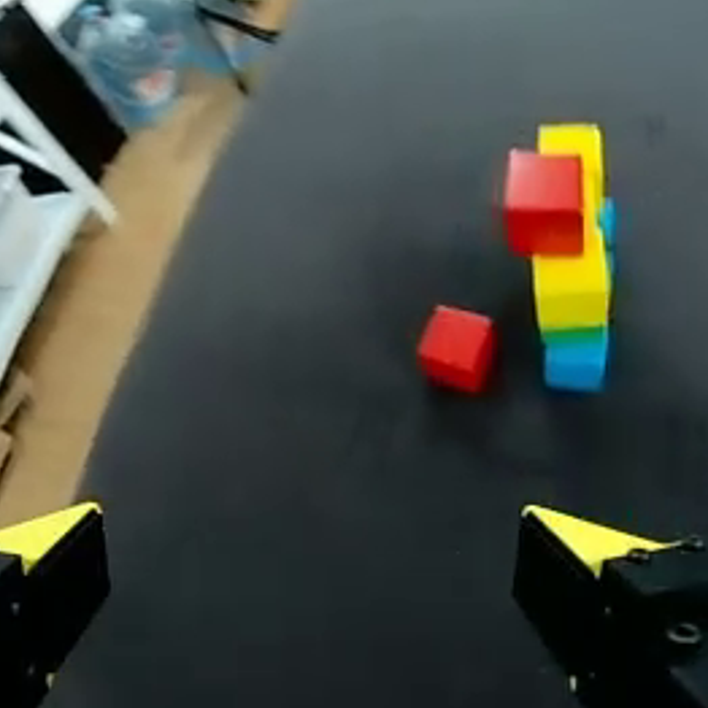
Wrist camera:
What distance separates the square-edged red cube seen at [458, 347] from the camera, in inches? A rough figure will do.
11 inches
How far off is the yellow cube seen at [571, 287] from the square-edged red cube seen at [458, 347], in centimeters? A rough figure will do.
8 centimeters
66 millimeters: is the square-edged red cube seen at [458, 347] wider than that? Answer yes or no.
no
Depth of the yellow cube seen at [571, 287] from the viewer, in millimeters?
203 millimeters
